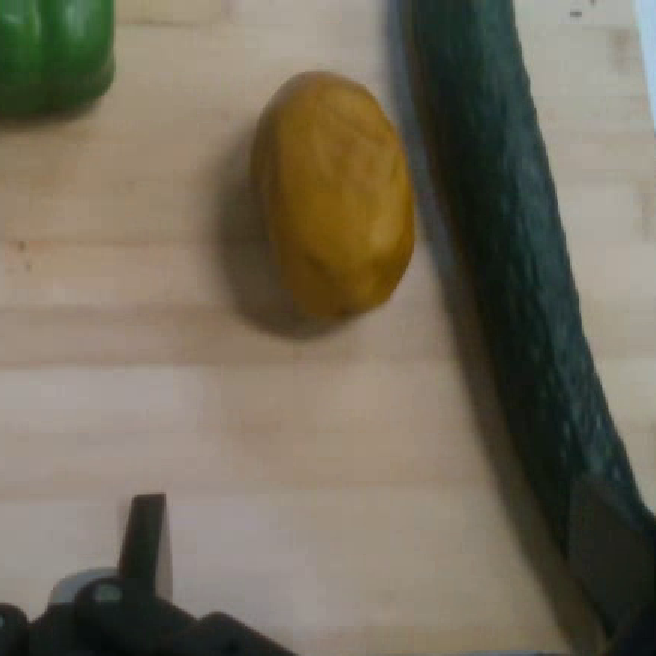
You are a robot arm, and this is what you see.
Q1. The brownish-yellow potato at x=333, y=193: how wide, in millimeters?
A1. 53 millimeters wide.

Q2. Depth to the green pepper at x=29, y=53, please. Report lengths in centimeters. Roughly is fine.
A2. About 32 centimeters.

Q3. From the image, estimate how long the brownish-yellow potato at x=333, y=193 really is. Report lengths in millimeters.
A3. Around 92 millimeters long.

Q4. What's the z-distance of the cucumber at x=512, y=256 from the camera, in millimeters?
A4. About 337 millimeters from the camera.

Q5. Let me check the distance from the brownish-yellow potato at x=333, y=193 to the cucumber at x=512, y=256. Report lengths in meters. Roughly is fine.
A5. roughly 0.08 meters

